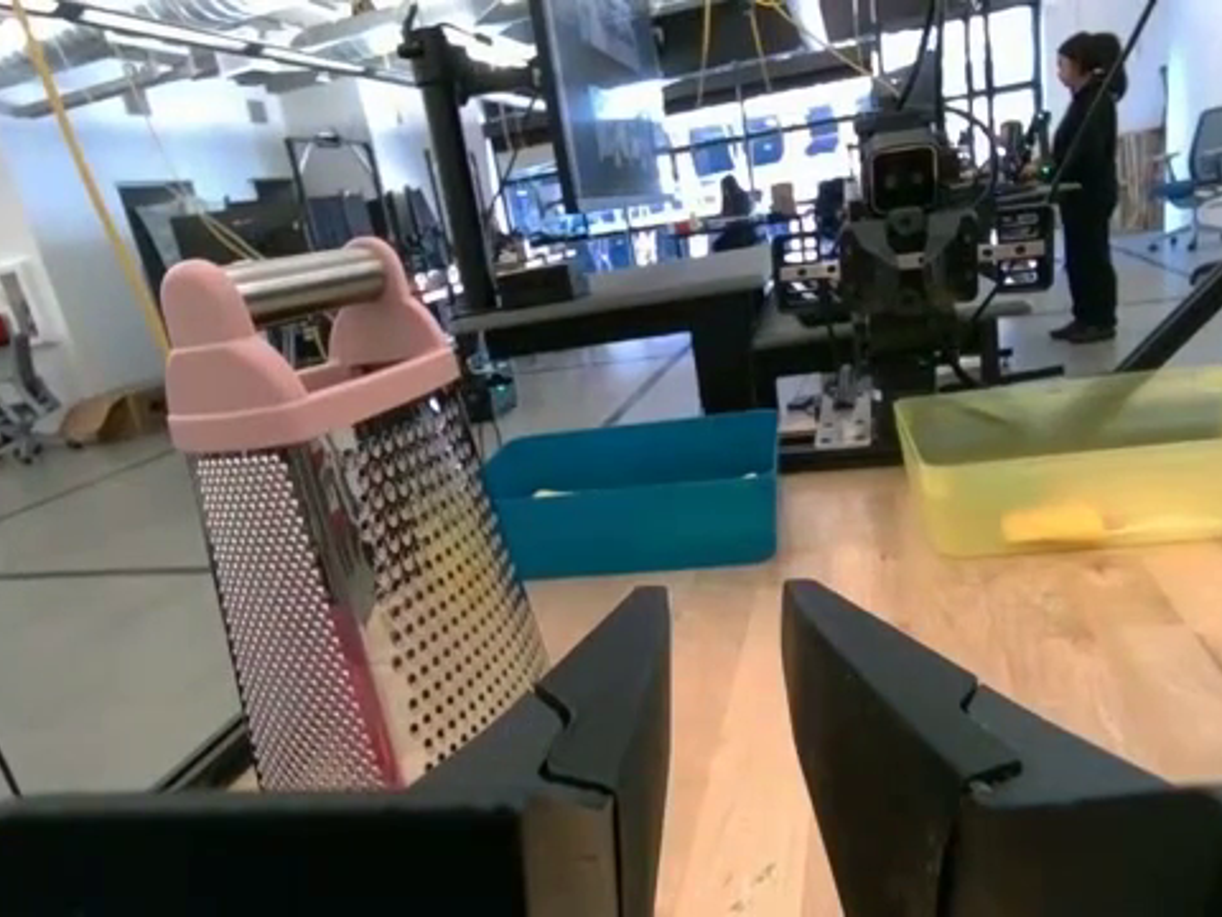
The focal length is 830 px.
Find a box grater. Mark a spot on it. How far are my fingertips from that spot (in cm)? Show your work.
Where the fingertips would meet: pixel (717, 610), depth ≈ 11.0 cm
Box grater: pixel (375, 612), depth ≈ 33.5 cm
Ahead = object depth - fingertip depth = 33.5 - 11.0 = 22.5 cm
Right of the fingertips ≈ -11.8 cm
Down from the fingertips ≈ 4.0 cm
Distance = sqrt(ahead^2 + right^2 + down^2) = sqrt(22.5^2 + (-11.8)^2 + 4.0^2) = 25.7 cm
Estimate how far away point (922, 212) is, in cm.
56.0
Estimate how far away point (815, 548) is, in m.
0.606
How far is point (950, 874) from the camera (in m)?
0.060
